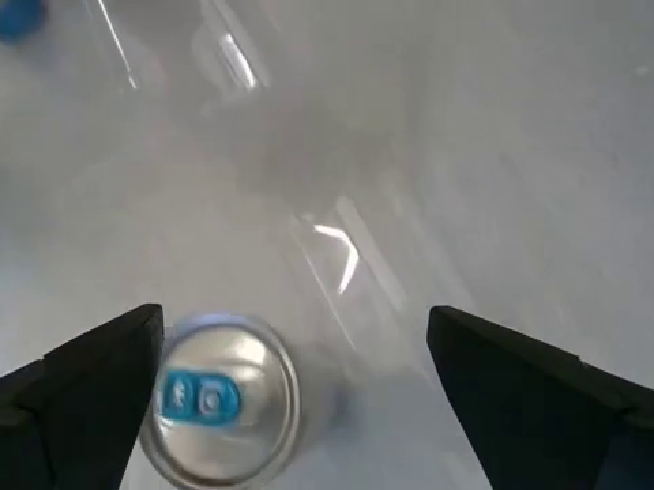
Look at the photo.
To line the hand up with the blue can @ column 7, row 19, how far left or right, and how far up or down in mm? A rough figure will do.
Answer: Move 242mm left and 116mm up.
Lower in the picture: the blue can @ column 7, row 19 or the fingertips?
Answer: In the picture, the fingertips appear lower than the blue can @ column 7, row 19.
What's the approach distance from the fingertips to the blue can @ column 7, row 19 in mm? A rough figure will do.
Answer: Roughly 343mm.
